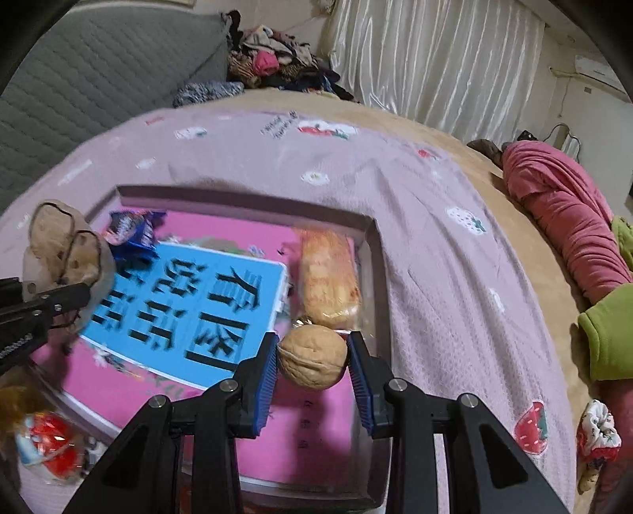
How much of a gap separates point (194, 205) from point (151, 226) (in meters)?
0.05

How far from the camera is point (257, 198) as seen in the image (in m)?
0.22

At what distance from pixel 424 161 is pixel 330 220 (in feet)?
1.25

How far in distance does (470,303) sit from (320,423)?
18.1 cm

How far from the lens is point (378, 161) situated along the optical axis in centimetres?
37.8

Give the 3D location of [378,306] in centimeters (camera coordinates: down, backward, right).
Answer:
(2.1, -16.7, 4.6)

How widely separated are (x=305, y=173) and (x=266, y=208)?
110 millimetres

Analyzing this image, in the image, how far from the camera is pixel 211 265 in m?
0.19

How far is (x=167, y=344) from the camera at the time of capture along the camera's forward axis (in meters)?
0.14

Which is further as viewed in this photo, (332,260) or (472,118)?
(472,118)

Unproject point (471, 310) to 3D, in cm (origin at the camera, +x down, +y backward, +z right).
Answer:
(3.2, -19.8, 15.2)

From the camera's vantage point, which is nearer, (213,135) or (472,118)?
(213,135)

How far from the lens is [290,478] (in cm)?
10.0

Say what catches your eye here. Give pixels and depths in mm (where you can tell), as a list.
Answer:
- round tan walnut [313,356]: 104 mm
- pink printed floor [241,229]: 224 mm
- clear-wrapped golden bread roll [328,277]

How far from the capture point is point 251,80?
1.07 meters

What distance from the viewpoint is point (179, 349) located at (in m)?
0.14

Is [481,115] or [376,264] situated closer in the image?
[376,264]

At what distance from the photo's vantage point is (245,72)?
40.59 inches
